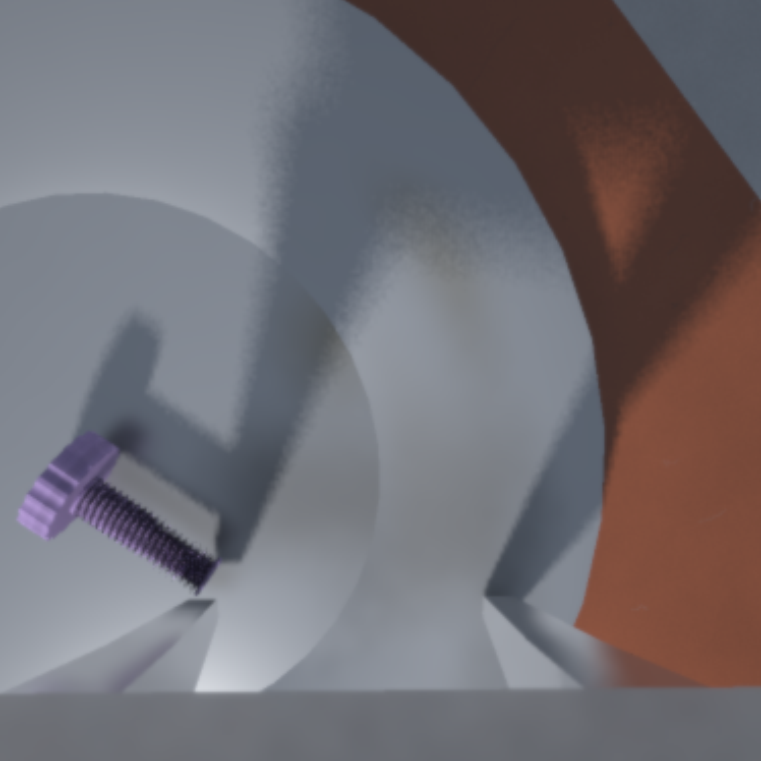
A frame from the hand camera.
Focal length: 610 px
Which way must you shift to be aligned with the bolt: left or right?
left

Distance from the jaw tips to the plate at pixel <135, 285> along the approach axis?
0.7 centimeters

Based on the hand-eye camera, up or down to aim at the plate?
up

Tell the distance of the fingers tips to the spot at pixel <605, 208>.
10.7 centimeters

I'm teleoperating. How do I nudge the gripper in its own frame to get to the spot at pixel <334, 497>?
left by 0.4 centimeters, then up by 2.4 centimeters, then forward by 0.8 centimeters

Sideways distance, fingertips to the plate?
left by 4.8 centimeters

